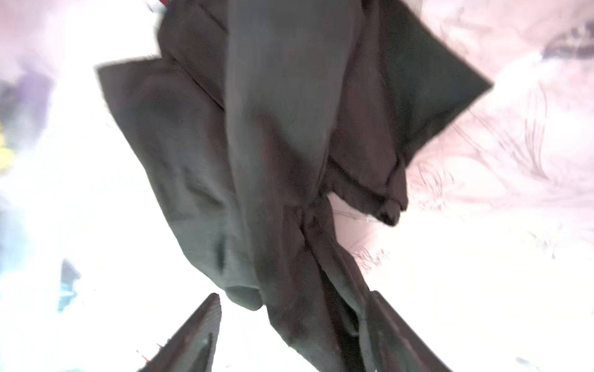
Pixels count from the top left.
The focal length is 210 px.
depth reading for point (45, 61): 299 millimeters
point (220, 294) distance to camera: 233 millimeters
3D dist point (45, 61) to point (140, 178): 237 millimeters
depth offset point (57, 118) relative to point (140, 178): 39 millimeters
